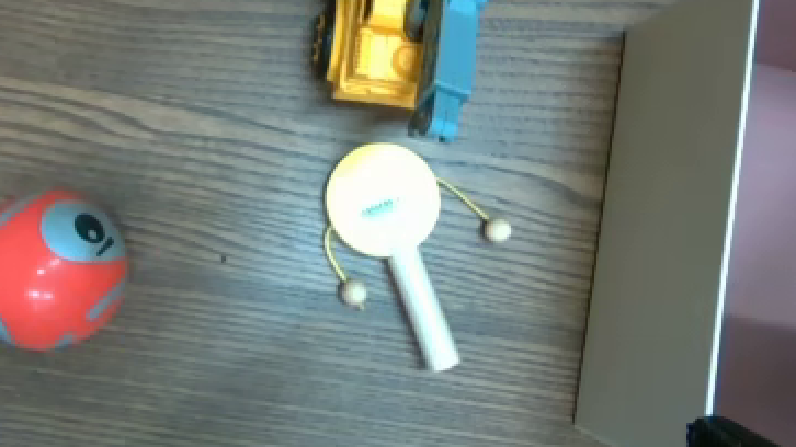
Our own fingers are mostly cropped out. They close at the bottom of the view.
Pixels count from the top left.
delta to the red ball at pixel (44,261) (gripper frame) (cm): 10.2 to the left, 5.9 down, 13.8 forward
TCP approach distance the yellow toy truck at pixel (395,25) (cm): 20.0
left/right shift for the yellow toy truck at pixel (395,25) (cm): 2.1 to the right
